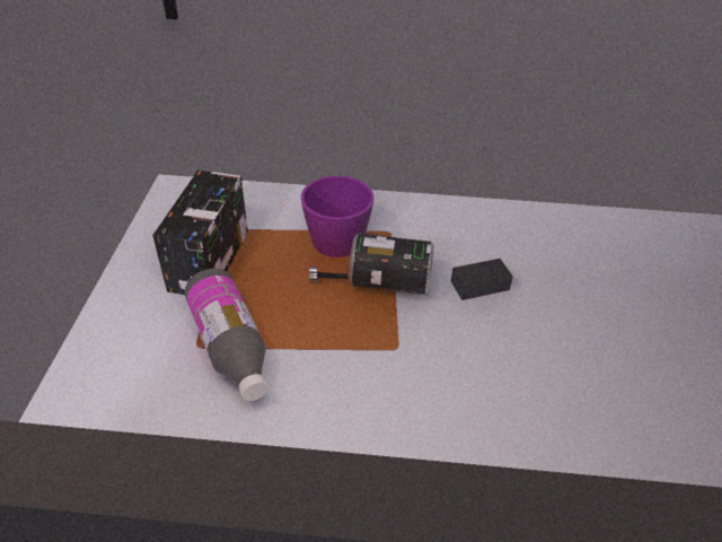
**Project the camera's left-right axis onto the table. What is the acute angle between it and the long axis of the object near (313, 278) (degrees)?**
1

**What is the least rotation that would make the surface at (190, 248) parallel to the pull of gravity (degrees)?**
0

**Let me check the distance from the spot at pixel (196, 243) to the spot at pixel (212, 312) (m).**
0.096

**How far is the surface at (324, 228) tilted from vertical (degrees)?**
9

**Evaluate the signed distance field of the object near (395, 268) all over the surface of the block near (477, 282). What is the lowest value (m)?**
0.030

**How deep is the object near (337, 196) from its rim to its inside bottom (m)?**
0.080

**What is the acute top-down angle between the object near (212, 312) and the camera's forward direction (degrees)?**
27

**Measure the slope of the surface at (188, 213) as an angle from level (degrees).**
0

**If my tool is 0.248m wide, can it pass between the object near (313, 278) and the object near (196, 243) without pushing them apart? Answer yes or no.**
no

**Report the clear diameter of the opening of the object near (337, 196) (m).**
0.097

